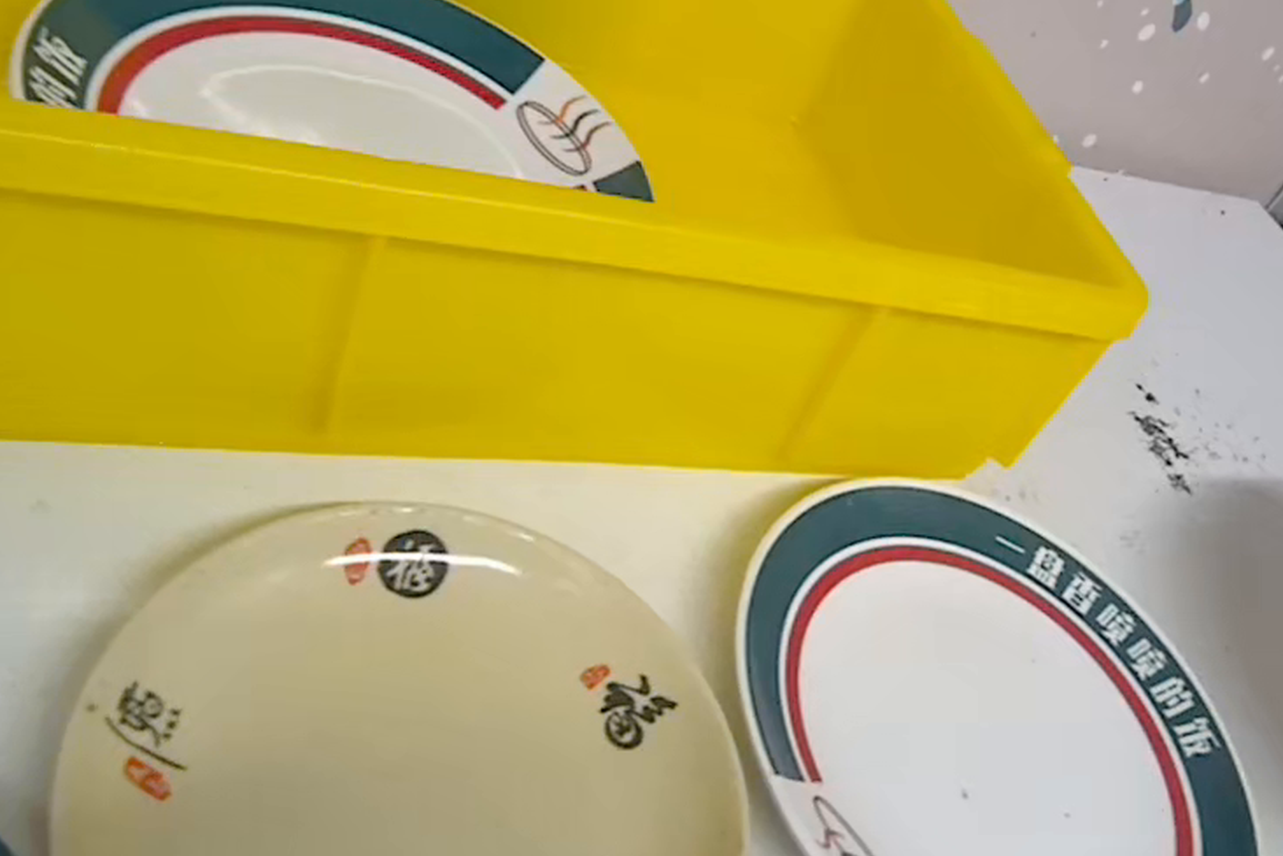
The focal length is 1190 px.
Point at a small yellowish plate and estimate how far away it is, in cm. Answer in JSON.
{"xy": [396, 772], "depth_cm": 28.2}
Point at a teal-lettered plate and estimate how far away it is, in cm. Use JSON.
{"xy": [233, 41], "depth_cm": 41.0}
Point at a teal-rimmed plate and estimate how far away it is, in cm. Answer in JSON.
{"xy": [992, 742], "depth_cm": 37.1}
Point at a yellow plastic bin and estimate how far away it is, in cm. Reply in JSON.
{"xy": [864, 290], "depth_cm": 34.6}
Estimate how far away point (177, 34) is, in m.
0.397
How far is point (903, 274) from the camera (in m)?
0.349
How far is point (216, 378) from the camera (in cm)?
30.3
